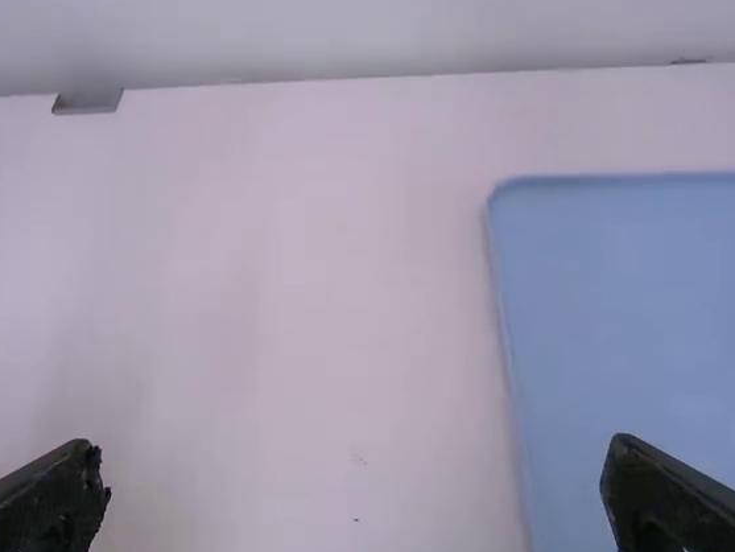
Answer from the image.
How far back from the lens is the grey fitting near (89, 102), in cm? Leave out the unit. 49
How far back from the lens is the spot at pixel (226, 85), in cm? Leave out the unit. 49
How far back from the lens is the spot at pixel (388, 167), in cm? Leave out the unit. 43
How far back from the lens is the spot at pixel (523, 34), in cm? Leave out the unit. 48
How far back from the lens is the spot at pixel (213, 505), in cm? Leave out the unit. 30
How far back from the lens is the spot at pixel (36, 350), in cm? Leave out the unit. 35
